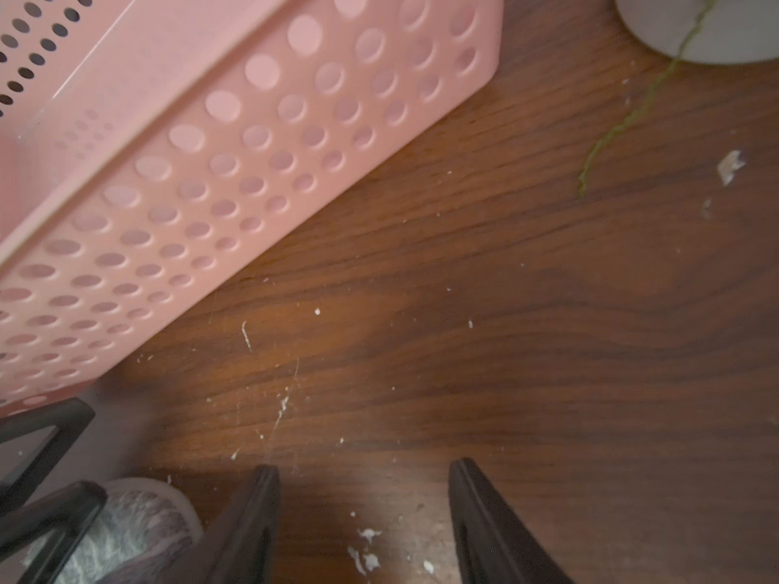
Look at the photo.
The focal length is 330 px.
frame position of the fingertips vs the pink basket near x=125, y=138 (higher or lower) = Lower
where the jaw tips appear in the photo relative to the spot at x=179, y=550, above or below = Above
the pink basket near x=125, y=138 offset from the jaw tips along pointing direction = 3.5 centimeters
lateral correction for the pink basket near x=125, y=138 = Left
